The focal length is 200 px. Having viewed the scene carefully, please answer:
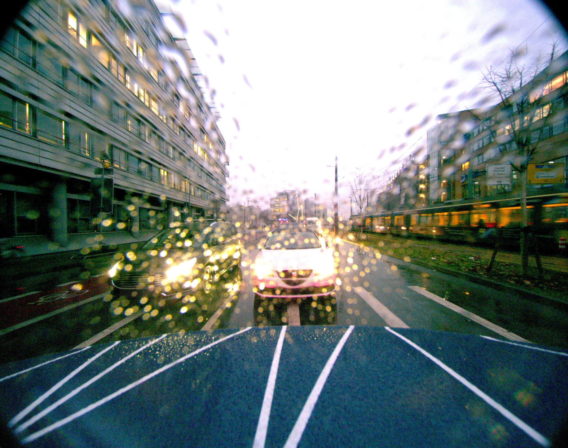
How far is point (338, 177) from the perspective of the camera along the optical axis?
79.0 ft

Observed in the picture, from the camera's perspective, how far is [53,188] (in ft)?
35.2

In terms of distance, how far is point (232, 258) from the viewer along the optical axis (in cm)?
634

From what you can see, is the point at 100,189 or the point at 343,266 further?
the point at 100,189

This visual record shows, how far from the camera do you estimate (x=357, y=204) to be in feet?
55.0

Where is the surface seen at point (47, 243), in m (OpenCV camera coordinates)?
(-12.66, 0.91, 10.61)

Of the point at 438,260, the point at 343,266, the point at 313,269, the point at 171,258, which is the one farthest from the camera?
the point at 438,260

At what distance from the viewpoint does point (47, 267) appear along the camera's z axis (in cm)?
848

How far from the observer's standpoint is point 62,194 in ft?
36.1

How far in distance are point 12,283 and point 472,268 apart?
1575cm

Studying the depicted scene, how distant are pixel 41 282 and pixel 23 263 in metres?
2.39

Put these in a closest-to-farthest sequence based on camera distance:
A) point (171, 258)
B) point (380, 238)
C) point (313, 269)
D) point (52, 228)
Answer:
point (313, 269), point (171, 258), point (52, 228), point (380, 238)

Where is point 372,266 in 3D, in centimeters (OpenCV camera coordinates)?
(328, 152, 746)

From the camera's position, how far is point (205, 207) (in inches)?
1314

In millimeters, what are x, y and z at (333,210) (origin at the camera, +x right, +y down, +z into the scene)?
(6692, -2153, 27498)

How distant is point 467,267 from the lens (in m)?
6.75

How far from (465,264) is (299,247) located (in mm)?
6514

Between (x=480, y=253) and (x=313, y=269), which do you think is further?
(x=480, y=253)

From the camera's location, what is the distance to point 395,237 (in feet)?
76.8

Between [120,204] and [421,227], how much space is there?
87.1 ft

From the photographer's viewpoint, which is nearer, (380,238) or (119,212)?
(119,212)

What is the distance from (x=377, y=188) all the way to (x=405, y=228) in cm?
571

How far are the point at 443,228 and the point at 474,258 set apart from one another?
845 cm
